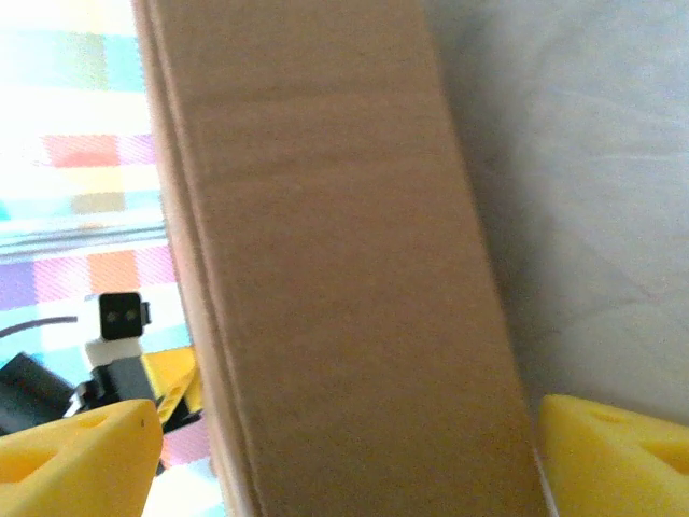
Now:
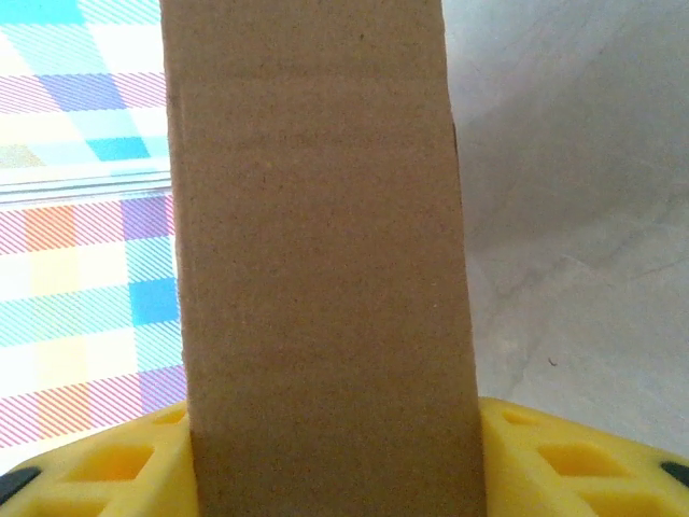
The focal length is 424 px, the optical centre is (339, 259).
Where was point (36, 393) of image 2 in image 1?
out of view
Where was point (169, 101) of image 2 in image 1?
moved
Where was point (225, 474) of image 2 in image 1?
moved
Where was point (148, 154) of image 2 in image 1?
[8, 215]
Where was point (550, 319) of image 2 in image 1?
hidden
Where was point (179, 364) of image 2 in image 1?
hidden
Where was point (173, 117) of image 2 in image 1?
moved
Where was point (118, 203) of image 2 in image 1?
out of view
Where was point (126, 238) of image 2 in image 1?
out of view
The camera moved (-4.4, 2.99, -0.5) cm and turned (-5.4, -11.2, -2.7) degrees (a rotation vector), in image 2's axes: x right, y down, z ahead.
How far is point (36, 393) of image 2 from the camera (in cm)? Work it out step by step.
Same point in image 1: out of view, so can't triangulate
Depth by eye ≈ 76.1 cm
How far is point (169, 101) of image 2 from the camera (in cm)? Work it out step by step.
Same point in image 1: it moved, so can't triangulate
Depth by eye ≈ 7.7 cm
